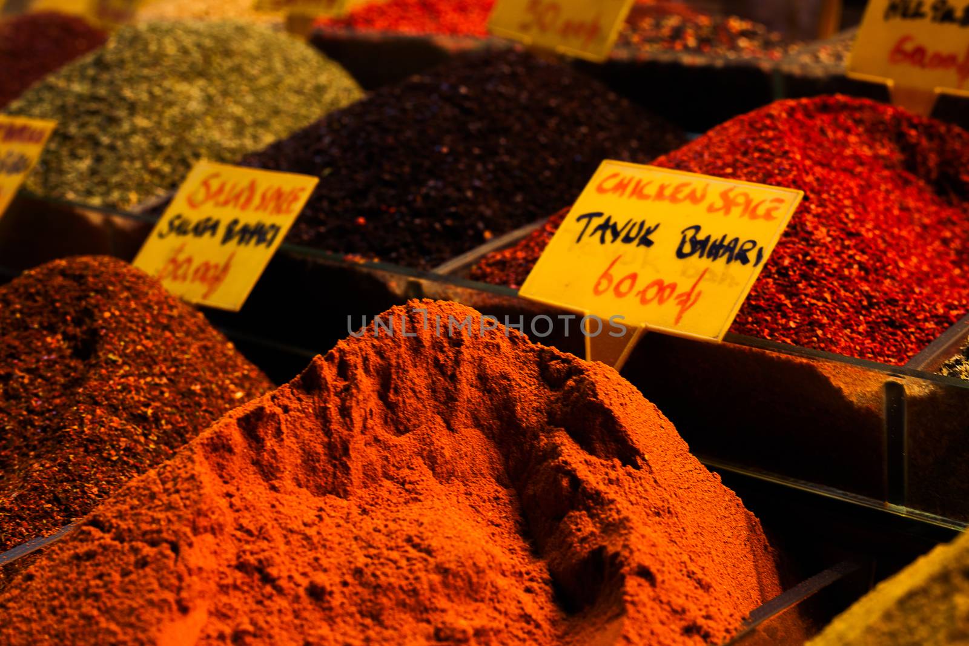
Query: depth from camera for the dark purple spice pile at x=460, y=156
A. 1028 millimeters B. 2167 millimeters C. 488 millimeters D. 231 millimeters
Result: A. 1028 millimeters
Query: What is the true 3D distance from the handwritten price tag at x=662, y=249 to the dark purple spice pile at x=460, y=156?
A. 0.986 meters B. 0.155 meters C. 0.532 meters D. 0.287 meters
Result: D. 0.287 meters
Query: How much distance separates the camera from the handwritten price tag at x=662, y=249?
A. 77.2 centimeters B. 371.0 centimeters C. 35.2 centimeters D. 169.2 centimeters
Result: A. 77.2 centimeters
